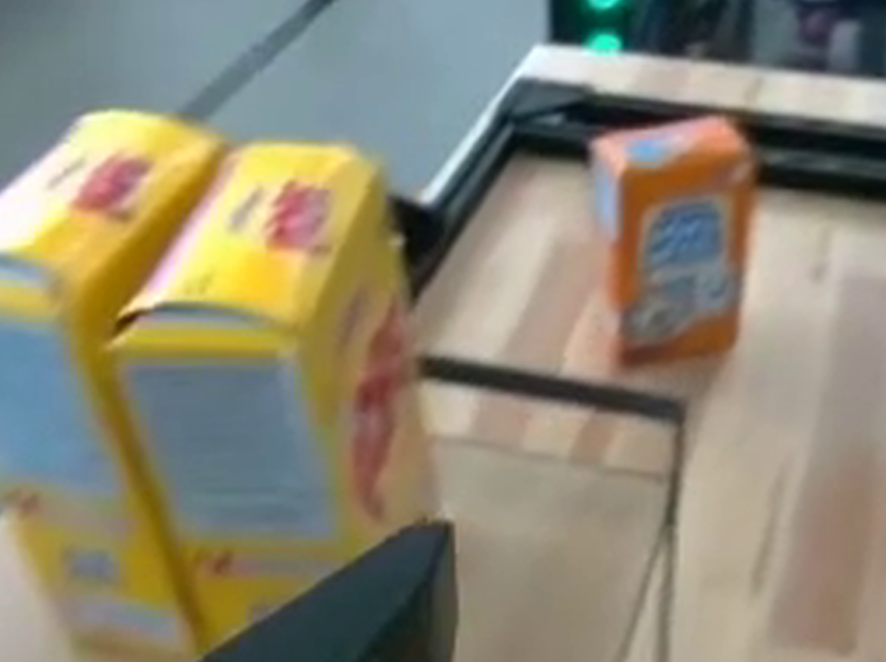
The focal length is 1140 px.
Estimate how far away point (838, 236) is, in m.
0.739
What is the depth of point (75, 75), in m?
2.967
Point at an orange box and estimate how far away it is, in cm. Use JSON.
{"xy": [677, 173], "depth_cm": 56.8}
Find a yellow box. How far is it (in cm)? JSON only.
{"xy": [264, 348], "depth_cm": 21.7}
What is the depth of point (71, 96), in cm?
287.6
